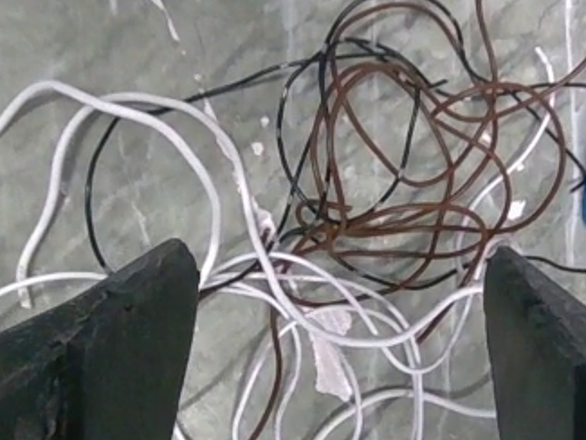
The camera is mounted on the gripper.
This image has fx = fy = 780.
Distance from the surface at (365, 20) to the surface at (473, 357)? Roughly is fine. Answer in a sentence.
=> The 3D distance between the surface at (473, 357) and the surface at (365, 20) comes to 5 inches.
How far does the surface at (228, 318) lie from the point of view of this shot? Roughly is fine. Answer in a sentence.
=> As far as I can tell, the surface at (228, 318) is 10 inches from the camera.
Need depth of the surface at (224, 343) from the camera. Roughly is fine. Answer in a sentence.
=> Seen from the camera, the surface at (224, 343) lies at a depth of 10 inches.
Tell me the distance between the camera and the surface at (87, 220). Roughly is fine. Answer in a sentence.
=> The picture puts the surface at (87, 220) at a depth of 9 inches.
Please verify whether the lens is less than 20 inches from the surface at (439, 357). (Y/N)
=> Y.
Estimate the distance between the camera and the surface at (473, 357). Roughly is fine. Answer in a sentence.
=> In this image, the depth of the surface at (473, 357) is roughly 11 inches.
How far is the surface at (516, 119) from where the picture was taken? Roughly is fine. Answer in a sentence.
=> The surface at (516, 119) lies at roughly 11 inches from the camera.
Find the distance between the surface at (365, 20) and the camera. Roughly is fine. Answer in a sentence.
=> Looking through the camera, the surface at (365, 20) is about 10 inches away.
